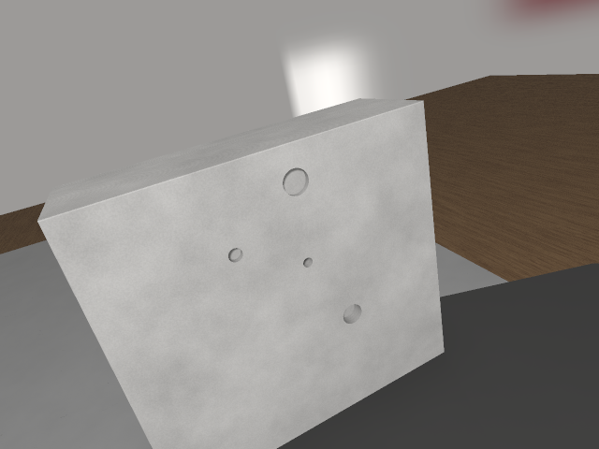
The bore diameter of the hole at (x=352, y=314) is 0.6 inches.
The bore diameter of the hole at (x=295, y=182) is 0.6 inches.
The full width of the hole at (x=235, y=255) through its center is 0.3 inches.
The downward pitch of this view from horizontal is 23 deg.
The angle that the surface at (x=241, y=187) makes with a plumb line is 0 deg.
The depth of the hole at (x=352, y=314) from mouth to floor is 0.3 inches.
